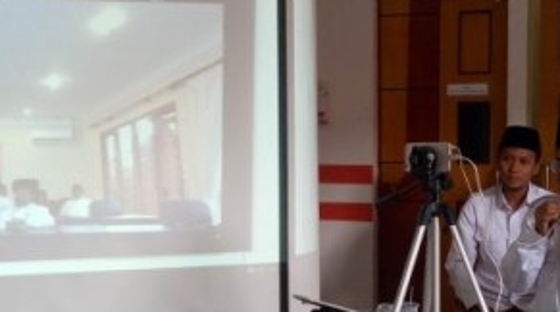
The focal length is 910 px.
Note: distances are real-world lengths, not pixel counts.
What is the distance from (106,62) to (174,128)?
314 mm

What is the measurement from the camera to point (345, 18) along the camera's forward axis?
540 centimetres

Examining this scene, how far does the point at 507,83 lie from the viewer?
4877 mm

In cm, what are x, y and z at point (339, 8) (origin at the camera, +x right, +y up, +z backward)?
(36, 88, -543)

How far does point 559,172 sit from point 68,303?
166 centimetres

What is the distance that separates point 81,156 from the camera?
10.2 ft

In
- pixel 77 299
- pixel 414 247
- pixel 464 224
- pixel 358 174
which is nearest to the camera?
pixel 414 247

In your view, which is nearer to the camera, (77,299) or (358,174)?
(77,299)

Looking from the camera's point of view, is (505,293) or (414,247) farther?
(505,293)

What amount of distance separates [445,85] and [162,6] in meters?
2.38

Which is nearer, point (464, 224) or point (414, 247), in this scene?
point (414, 247)

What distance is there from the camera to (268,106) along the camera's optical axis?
10.8 feet

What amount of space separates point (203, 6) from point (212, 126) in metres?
0.42

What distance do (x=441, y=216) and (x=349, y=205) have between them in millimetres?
3046

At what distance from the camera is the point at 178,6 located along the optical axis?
10.5 ft

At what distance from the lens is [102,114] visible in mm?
3148

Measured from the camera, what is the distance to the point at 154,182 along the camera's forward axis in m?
3.19

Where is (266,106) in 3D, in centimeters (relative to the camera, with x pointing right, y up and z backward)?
(-5, 18, -328)

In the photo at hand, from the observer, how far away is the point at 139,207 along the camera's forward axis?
317 centimetres

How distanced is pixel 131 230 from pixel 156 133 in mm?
341

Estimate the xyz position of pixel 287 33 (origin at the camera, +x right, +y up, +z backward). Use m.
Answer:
(0.03, 0.44, -3.29)

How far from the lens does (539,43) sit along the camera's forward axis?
480cm

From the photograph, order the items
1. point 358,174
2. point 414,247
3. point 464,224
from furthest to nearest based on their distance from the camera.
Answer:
point 358,174
point 464,224
point 414,247
